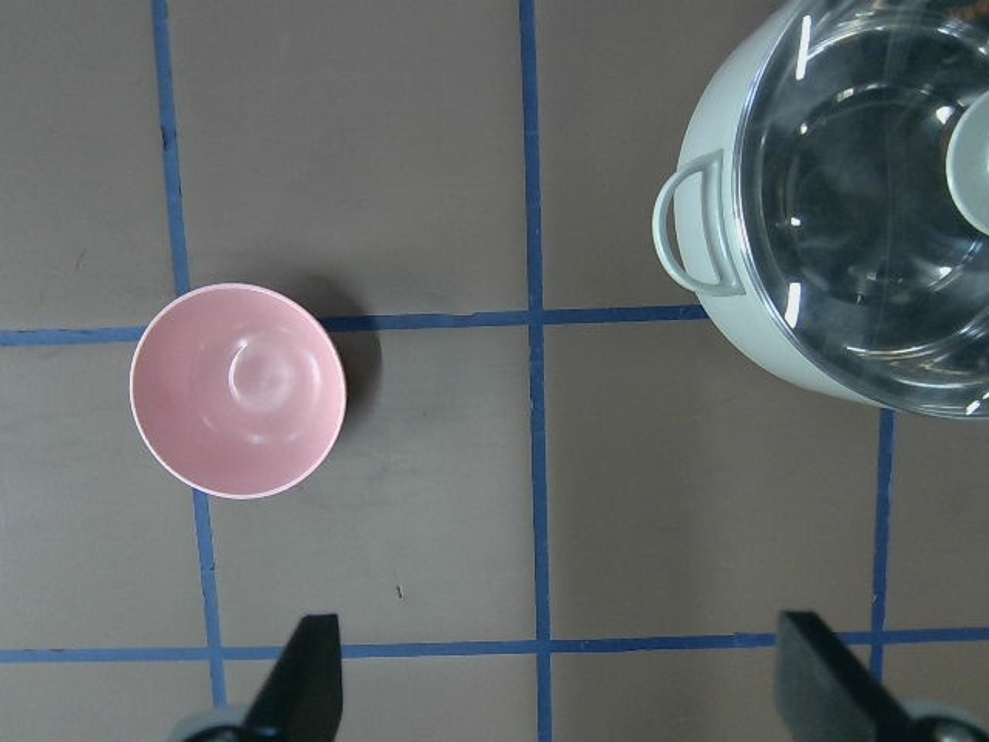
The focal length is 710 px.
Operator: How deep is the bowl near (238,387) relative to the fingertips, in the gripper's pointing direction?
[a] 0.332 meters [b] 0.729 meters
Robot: [a]
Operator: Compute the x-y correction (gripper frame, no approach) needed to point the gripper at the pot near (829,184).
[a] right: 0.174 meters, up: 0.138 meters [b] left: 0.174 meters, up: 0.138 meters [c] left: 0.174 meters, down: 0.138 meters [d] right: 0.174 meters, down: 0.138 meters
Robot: [a]
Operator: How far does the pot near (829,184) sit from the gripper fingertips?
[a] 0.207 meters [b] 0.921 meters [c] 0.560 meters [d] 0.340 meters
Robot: [d]
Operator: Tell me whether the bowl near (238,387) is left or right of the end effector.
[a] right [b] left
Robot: [b]
